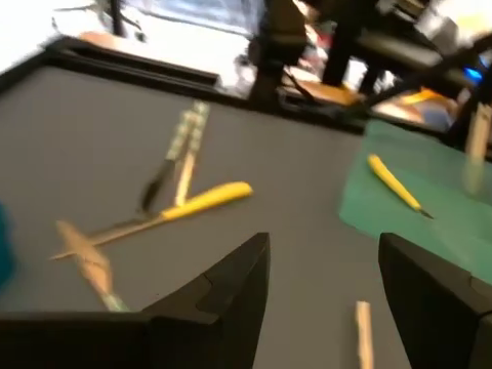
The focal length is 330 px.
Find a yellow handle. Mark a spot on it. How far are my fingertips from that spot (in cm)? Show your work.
Where the fingertips would meet: pixel (323, 245), depth ≈ 11.0 cm
Yellow handle: pixel (234, 190), depth ≈ 41.4 cm
Ahead = object depth - fingertip depth = 41.4 - 11.0 = 30.4 cm
Right of the fingertips ≈ -8.3 cm
Down from the fingertips ≈ -1.6 cm
Total distance = √(ahead² + right² + down²) = √(30.4² + (-8.3)² + (-1.6)²) = 31.6 cm
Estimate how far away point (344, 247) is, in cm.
40.7
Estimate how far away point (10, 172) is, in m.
0.373
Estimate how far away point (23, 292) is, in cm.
28.6
